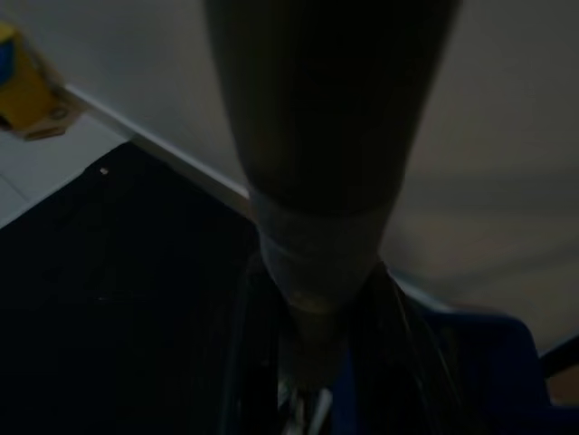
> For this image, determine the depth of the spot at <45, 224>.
The camera is 84.4 cm from the spot at <45, 224>.
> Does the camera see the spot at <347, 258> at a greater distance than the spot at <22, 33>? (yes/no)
No
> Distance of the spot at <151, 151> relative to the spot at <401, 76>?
Approximately 98.7 cm.
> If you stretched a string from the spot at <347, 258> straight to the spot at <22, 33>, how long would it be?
123.9 cm or so.
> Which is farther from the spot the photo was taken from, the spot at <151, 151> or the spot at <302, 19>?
It's the spot at <151, 151>.
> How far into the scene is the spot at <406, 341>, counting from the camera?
It's about 6.6 cm away.
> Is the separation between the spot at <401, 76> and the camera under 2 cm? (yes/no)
No
